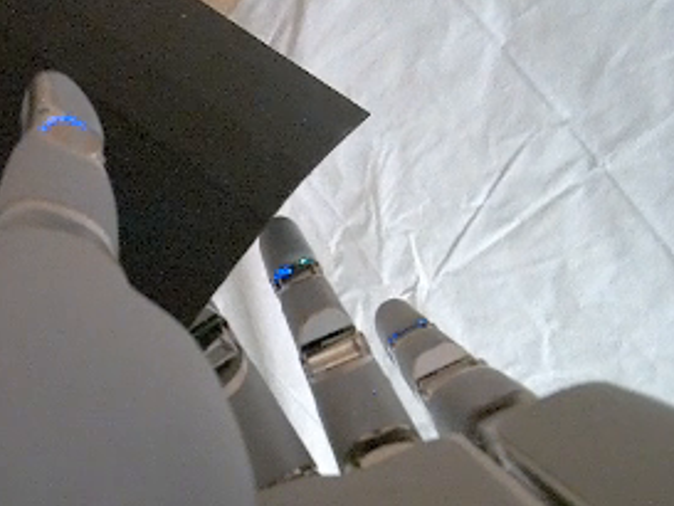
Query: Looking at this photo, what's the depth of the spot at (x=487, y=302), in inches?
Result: 24.7 inches.
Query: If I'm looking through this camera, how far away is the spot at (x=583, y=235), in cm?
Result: 58.4 centimeters.
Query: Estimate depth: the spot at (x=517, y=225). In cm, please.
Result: 60.0 centimeters.
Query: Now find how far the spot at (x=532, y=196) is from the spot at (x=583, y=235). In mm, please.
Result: 53 millimeters.
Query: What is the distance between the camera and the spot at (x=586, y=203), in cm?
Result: 57.8 centimeters.
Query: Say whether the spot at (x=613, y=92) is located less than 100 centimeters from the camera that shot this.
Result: Yes.
